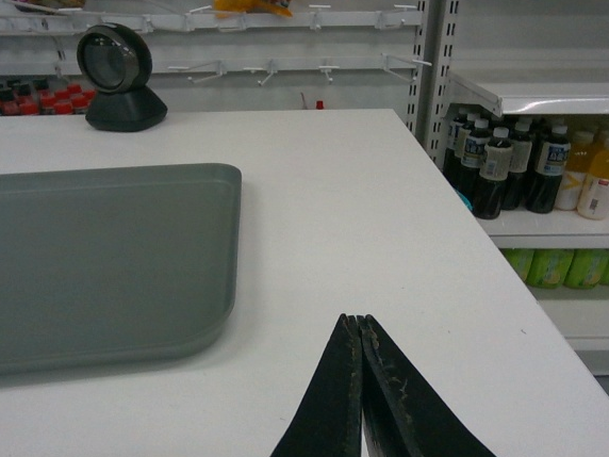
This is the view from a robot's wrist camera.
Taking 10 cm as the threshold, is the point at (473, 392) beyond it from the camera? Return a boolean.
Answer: True
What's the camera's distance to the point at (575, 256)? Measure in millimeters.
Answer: 1124
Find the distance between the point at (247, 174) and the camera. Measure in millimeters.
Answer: 468
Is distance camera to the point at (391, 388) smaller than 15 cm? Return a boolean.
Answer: True
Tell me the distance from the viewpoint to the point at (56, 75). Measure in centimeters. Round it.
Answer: 108
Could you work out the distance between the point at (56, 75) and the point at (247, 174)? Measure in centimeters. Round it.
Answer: 89
